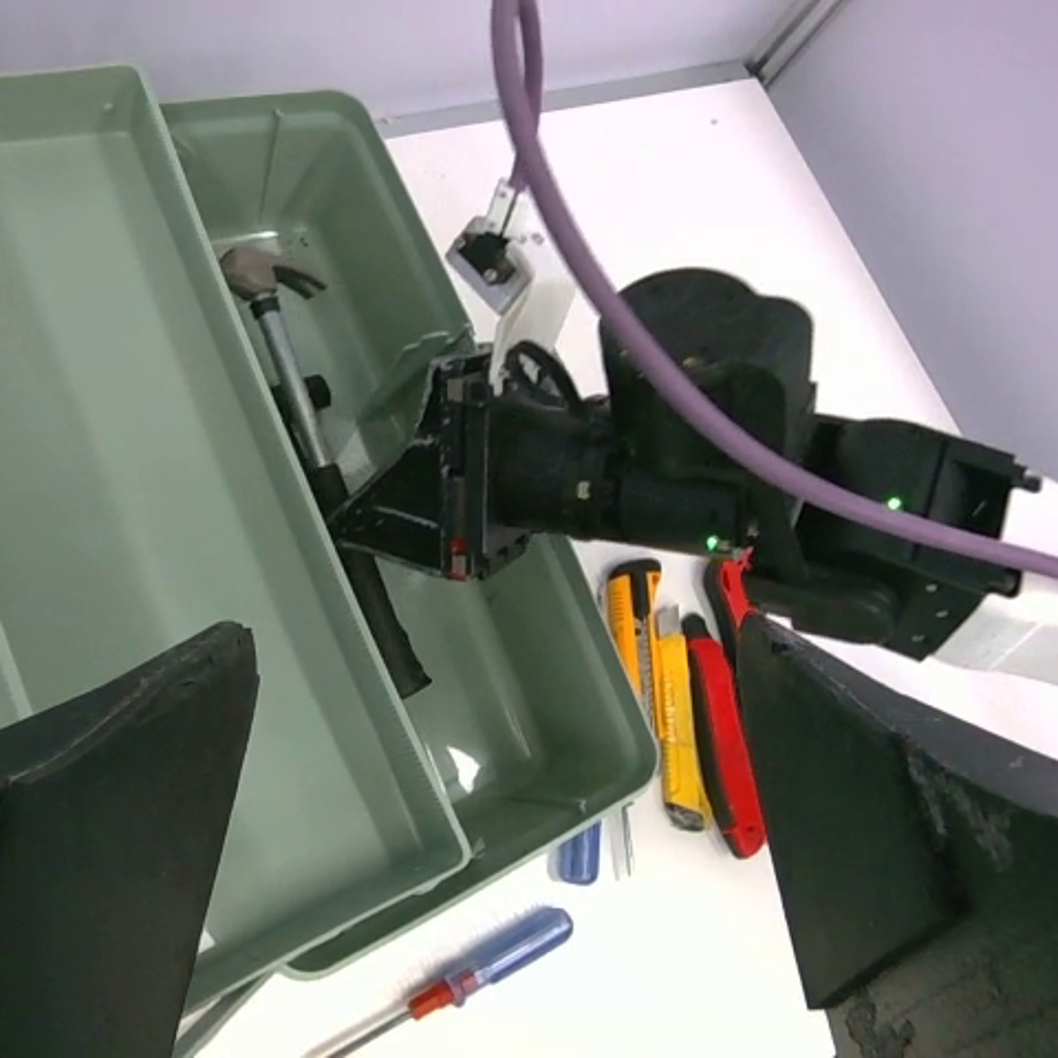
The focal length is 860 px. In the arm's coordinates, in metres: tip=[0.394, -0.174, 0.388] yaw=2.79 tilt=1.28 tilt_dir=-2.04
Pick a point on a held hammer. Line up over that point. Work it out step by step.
Held hammer: pixel (281, 331)
Spot straight below the gripper: (289, 779)
Offset right in the picture ~ -0.018 m
Offset up in the picture ~ 0.272 m
Picture right, in the arm's axes = (cos(yaw), sin(yaw)) = (cos(2.79), sin(2.79)) = (-0.939, 0.344)
Picture up, in the arm's axes = (-sin(yaw), cos(yaw)) = (-0.344, -0.939)
Move = offset right * picture right + offset up * picture up = -0.018 * (-0.939, 0.344) + 0.272 * (-0.344, -0.939) = (-0.077, -0.262) m
Target = tip + move = (0.394, -0.174) + (-0.077, -0.262) = (0.317, -0.436) m
Distance to move = sqrt((-0.077)**2 + (-0.262)**2) = 0.273 m
Lined up already (within 0.02 m)? 0.273 >= 0.02, so no
